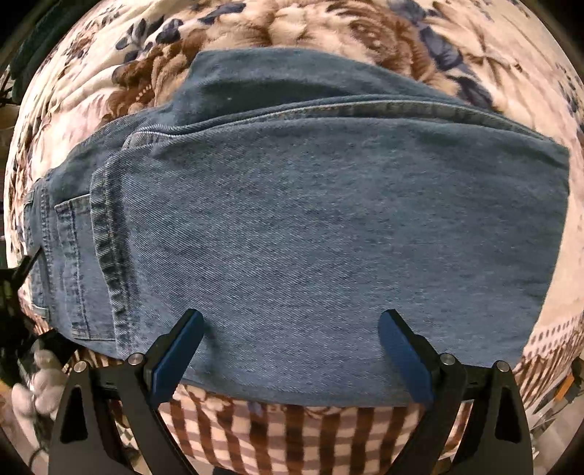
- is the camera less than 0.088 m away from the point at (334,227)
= no
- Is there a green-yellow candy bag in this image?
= no
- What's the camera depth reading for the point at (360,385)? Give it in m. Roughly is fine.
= 0.11
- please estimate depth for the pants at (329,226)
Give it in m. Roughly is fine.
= 0.11
